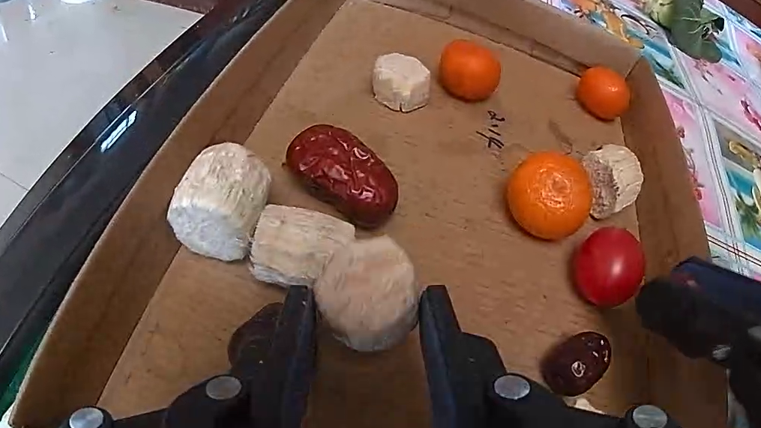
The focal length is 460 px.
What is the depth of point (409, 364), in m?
0.141
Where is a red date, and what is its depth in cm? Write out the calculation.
Position in the image: (343, 174)
Opposite edges: (294, 137), (395, 208)
Size in pixels = sqrt((395 - 294)^2 + (208 - 137)^2) = 123 px
True size ≈ 4.5 cm
Depth = focal length * true size / size in pixels = 460 * 4.5 / 123 = 16.8 cm
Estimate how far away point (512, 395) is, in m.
0.074
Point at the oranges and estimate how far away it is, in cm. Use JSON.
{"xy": [549, 195], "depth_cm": 16.7}
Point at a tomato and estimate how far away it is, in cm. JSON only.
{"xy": [609, 266], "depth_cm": 15.4}
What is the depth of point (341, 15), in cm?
26.9
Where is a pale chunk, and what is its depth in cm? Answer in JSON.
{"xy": [367, 303], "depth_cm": 11.3}
